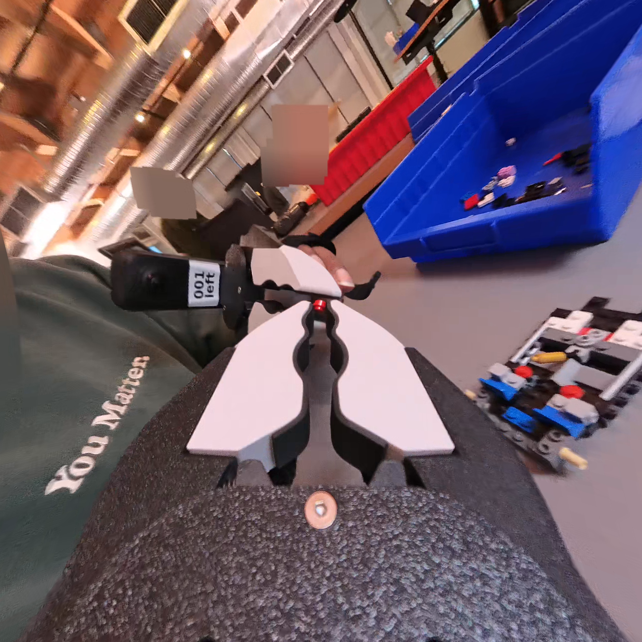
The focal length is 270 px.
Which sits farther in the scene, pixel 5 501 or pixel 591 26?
pixel 591 26

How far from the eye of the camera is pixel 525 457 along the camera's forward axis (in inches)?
5.58

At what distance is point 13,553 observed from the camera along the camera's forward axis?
0.505 feet

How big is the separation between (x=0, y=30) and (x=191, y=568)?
14.172ft

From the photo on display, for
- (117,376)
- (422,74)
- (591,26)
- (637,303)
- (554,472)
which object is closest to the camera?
(554,472)

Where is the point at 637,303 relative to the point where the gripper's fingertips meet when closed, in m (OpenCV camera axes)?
(0.183, -0.002, 0.011)

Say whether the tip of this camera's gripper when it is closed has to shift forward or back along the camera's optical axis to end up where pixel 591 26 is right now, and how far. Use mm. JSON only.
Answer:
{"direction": "forward", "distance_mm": 143}

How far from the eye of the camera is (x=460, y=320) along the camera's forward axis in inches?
9.35

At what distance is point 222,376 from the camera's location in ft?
0.276

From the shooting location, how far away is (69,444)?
7.52 inches

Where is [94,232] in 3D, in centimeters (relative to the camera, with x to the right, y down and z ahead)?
(-396.7, -154.9, 471.7)

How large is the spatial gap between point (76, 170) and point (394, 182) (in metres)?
4.291

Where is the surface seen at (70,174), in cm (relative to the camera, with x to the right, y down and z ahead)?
(-287.9, -168.2, 309.1)

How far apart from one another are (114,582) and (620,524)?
0.557ft

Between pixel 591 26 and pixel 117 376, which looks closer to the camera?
pixel 117 376

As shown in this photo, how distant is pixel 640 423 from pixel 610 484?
0.105ft

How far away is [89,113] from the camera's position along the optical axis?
109.75 inches

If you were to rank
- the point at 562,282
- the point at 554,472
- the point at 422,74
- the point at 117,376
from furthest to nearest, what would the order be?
the point at 422,74
the point at 117,376
the point at 562,282
the point at 554,472

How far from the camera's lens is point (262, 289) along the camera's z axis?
0.732 feet

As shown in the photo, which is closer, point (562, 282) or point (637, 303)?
point (637, 303)

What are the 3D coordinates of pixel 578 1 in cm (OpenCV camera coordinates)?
(39.1, -48.4, 40.8)

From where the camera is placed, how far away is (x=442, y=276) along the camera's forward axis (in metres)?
0.299

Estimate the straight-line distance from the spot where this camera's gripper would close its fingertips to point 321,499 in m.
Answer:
0.102

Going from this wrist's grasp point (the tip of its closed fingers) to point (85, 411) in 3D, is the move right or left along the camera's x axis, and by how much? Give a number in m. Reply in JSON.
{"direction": "left", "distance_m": 0.184}

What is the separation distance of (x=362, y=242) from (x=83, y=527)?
546 millimetres

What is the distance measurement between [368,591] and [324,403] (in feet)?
0.826

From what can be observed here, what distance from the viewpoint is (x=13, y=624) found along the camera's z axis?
143 millimetres
